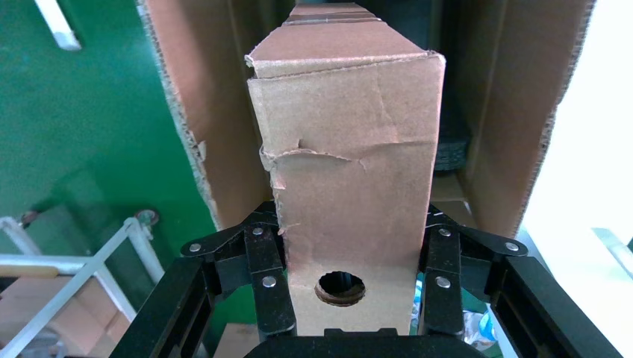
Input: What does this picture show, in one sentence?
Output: A robotic-style gripper is grasping a long brown cardboard box above an open carton.
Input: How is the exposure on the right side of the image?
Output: Very bright, looking overexposed
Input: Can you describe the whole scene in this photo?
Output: A black two-fingered gripper holds a worn cardboard box with a round hole near one end. Behind it is an open cardboard box on a green surface. A white metal frame is at the lower left, and a bright white area fills much of the right side.
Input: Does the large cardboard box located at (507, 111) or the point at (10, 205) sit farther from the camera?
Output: The point at (10, 205)
